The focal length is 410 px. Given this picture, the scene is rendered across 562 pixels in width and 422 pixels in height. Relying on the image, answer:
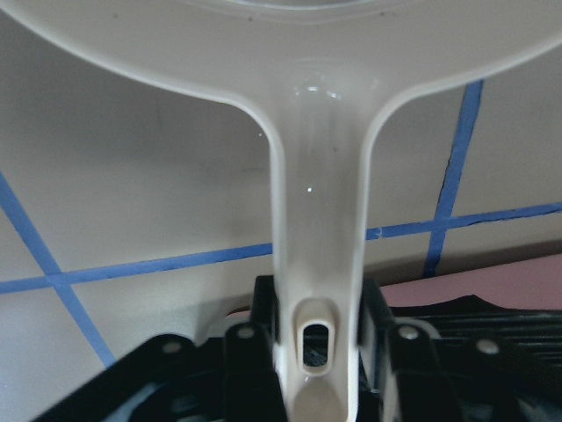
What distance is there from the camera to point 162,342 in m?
0.101

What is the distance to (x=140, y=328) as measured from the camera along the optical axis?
256 mm

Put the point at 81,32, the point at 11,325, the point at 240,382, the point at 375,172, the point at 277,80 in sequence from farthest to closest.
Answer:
1. the point at 11,325
2. the point at 375,172
3. the point at 277,80
4. the point at 81,32
5. the point at 240,382

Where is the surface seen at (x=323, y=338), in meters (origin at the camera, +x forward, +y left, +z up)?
(0.159, -0.015, -0.050)

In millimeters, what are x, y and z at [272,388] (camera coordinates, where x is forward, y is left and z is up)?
(83, 3, -37)

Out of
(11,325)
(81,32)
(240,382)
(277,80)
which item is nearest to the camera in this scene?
(240,382)

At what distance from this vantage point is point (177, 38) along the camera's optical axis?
0.455ft

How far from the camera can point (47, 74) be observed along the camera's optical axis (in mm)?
163

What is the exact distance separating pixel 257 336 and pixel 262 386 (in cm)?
2.0

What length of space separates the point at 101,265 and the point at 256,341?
15.2 cm

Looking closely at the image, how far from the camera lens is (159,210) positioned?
0.207m

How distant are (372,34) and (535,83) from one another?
0.343 ft

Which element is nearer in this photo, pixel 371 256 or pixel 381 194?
pixel 381 194

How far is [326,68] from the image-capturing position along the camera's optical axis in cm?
14.7

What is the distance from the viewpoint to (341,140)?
5.87 inches

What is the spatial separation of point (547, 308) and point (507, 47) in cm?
17.9

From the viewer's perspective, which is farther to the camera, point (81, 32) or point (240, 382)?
point (81, 32)

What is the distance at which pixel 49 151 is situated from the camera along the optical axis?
7.11 inches

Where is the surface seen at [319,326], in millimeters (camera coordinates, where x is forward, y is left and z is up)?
(157, -13, -45)

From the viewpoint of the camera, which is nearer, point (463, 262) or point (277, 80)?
point (277, 80)

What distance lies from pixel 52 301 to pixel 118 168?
0.326 ft

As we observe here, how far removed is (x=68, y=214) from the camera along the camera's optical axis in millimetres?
200

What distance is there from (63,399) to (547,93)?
235mm
